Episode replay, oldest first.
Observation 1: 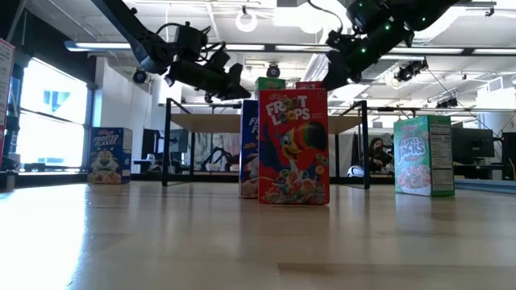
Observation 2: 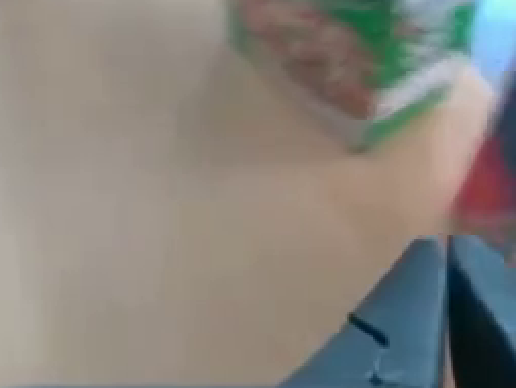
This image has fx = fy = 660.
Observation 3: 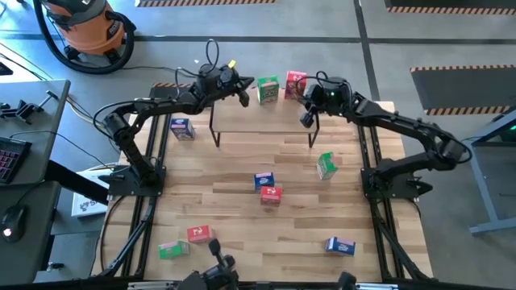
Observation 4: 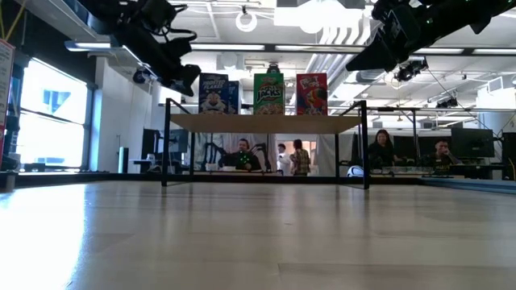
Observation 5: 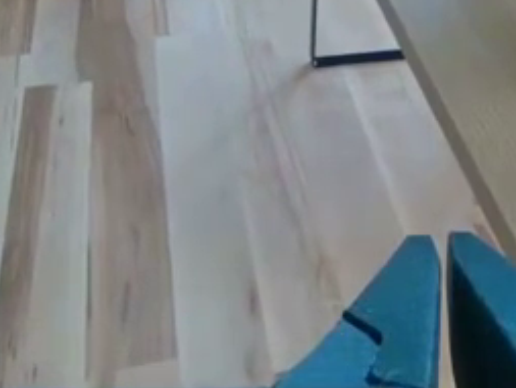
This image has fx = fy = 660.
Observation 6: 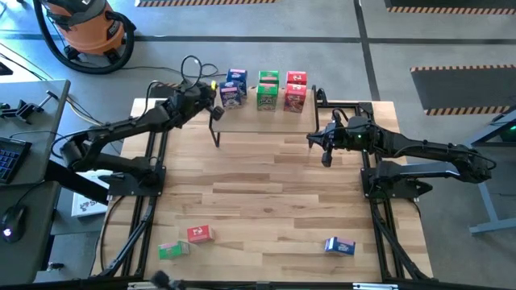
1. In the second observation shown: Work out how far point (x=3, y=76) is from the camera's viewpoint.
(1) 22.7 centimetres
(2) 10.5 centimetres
(1)
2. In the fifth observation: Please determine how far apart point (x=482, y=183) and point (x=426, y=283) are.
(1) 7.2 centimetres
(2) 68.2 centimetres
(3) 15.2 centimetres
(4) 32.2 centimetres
(3)
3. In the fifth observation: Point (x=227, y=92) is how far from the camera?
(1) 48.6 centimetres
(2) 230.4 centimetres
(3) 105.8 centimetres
(1)
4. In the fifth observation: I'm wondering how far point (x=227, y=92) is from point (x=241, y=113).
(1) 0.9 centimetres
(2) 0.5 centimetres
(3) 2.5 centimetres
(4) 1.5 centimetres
(3)
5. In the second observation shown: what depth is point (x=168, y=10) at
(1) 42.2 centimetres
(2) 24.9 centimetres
(2)
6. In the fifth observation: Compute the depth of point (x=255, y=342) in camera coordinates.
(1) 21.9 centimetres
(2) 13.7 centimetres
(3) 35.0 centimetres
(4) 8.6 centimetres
(3)
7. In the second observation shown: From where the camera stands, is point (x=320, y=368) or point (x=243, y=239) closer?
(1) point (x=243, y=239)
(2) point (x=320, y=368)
(2)
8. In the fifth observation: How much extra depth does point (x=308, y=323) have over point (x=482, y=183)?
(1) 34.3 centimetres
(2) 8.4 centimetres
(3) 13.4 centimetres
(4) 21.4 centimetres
(3)
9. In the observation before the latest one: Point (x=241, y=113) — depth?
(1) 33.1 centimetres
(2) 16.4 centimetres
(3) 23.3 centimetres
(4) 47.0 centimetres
(4)
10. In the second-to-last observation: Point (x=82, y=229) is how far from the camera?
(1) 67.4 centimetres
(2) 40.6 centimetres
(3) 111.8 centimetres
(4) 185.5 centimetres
(2)
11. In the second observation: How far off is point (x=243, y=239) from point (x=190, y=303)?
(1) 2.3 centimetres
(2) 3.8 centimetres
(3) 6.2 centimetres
(1)
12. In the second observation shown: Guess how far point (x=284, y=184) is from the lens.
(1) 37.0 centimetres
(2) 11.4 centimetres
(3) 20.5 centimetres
(3)
